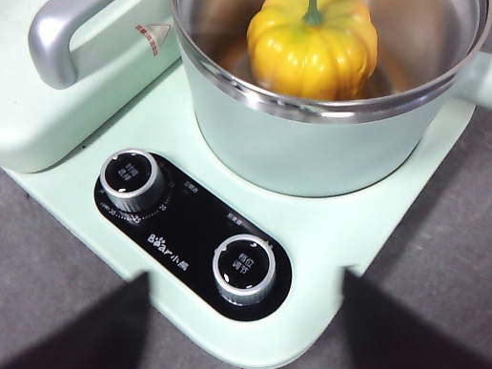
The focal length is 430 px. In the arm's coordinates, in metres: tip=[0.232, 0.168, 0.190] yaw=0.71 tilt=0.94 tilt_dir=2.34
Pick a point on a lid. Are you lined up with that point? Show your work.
Lid: pixel (332, 38)
Spot straight below the gripper: (260, 357)
Gap right in the image ≈ 0.047 m
Gap up in the image ≈ 0.163 m
Image right, in the arm's axes = (cos(yaw), sin(yaw)) = (cos(0.71), sin(0.71)) = (0.758, 0.652)
Image up, in the arm's axes = (-sin(yaw), cos(yaw)) = (-0.652, 0.758)
Move = gap right × image right + gap up × image up = 0.047 × (0.758, 0.652) + 0.163 × (-0.652, 0.758) = (-0.071, 0.154) m
Target = tip + move = (0.232, 0.168) + (-0.071, 0.154) = (0.161, 0.322) m
Distance to move = √((-0.071)² + 0.154²) = 0.170 m
Lined up (within 0.02 m)? 0.170 ≥ 0.02, so no
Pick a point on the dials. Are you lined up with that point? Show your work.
Dials: pixel (133, 180)
Spot straight below the gripper: (260, 357)
Gap right in the image ≈ -0.069 m
Gap up in the image ≈ 0.088 m
Image right, in the arm's axes = (cos(yaw), sin(yaw)) = (cos(0.71), sin(0.71)) = (0.758, 0.652)
Image up, in the arm's axes = (-sin(yaw), cos(yaw)) = (-0.652, 0.758)
Move = gap right × image right + gap up × image up = -0.069 × (0.758, 0.652) + 0.088 × (-0.652, 0.758) = (-0.110, 0.022) m
Target = tip + move = (0.232, 0.168) + (-0.110, 0.022) = (0.122, 0.190) m
Distance to move = √((-0.110)² + 0.022²) = 0.112 m
Lined up (within 0.02 m)? 0.112 ≥ 0.02, so no
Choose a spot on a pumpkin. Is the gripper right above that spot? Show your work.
Pumpkin: pixel (313, 43)
Spot straight below the gripper: (260, 357)
Gap right in the image ≈ 0.035 m
Gap up in the image ≈ 0.159 m
Image right, in the arm's axes = (cos(yaw), sin(yaw)) = (cos(0.71), sin(0.71)) = (0.758, 0.652)
Image up, in the arm's axes = (-sin(yaw), cos(yaw)) = (-0.652, 0.758)
Move = gap right × image right + gap up × image up = 0.035 × (0.758, 0.652) + 0.159 × (-0.652, 0.758) = (-0.077, 0.143) m
Target = tip + move = (0.232, 0.168) + (-0.077, 0.143) = (0.155, 0.311) m
Distance to move = √((-0.077)² + 0.143²) = 0.162 m
Lined up (within 0.02 m)? 0.162 ≥ 0.02, so no
